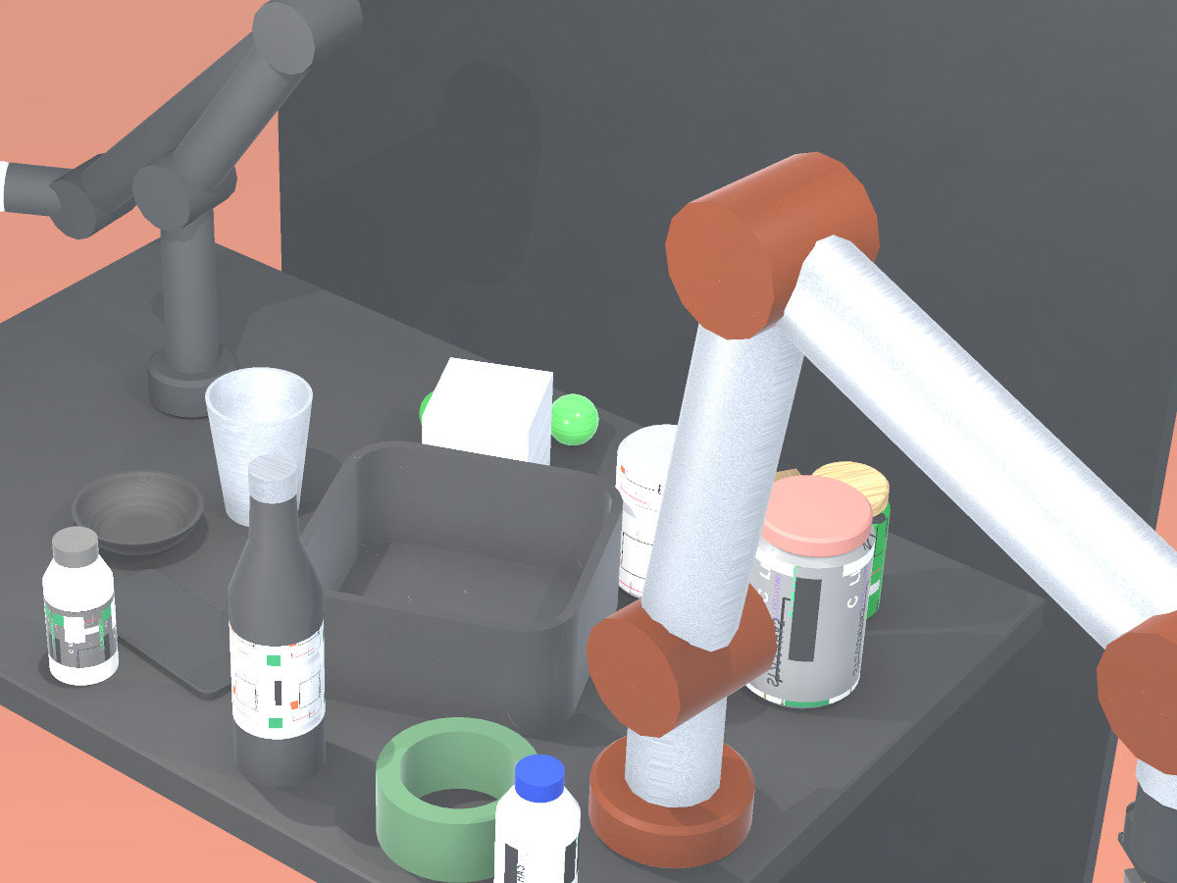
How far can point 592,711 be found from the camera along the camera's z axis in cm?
194.2

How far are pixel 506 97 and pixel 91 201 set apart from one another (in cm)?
35.2

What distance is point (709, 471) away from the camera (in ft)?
5.41

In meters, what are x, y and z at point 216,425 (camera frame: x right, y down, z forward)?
(-0.268, -0.012, 2.061)

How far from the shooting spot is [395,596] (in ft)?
6.69

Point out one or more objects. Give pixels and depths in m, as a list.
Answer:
- phone (175, 632): 1.985 m

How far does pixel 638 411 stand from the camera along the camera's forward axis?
8.016 feet

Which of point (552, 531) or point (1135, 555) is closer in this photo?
point (1135, 555)

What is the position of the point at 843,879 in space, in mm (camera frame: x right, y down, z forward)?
(226, 389, 2540)

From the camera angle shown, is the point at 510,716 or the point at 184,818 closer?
the point at 510,716

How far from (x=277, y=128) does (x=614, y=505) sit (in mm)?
2145

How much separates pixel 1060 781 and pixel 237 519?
0.72 meters

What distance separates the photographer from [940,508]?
228.5 cm

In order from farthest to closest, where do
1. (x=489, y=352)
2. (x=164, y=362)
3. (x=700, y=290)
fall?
1. (x=489, y=352)
2. (x=164, y=362)
3. (x=700, y=290)

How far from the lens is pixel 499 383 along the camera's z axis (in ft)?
6.97

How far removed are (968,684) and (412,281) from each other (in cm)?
75.3

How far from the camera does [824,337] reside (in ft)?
5.04

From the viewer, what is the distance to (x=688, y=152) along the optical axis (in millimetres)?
2284
